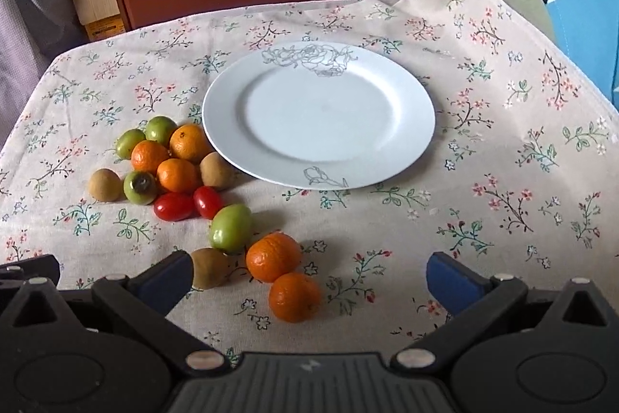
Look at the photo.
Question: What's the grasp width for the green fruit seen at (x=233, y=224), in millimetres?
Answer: 28

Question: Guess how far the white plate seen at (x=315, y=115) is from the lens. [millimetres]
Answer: 318

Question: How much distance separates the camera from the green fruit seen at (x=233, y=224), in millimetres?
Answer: 227

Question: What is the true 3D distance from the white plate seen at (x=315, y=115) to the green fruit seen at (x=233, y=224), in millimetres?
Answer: 135

